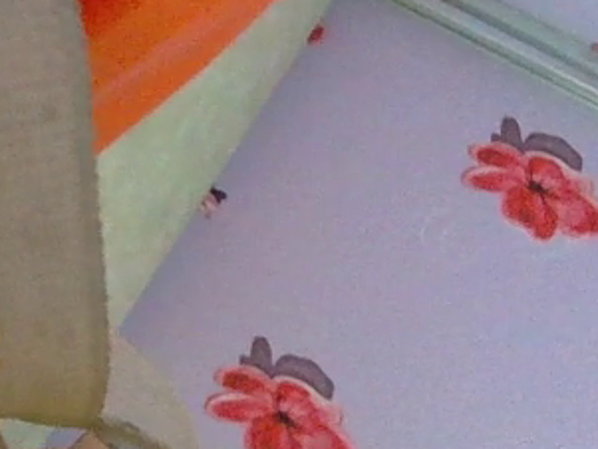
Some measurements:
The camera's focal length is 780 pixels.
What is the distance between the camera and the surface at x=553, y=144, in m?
0.669m.
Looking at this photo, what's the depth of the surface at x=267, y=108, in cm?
65.7cm.
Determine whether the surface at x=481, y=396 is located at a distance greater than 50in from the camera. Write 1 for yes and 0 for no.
0
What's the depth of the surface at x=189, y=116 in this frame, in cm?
40.3cm.
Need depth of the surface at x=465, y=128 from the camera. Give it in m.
0.666m.
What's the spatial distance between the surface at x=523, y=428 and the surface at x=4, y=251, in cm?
59.9cm.
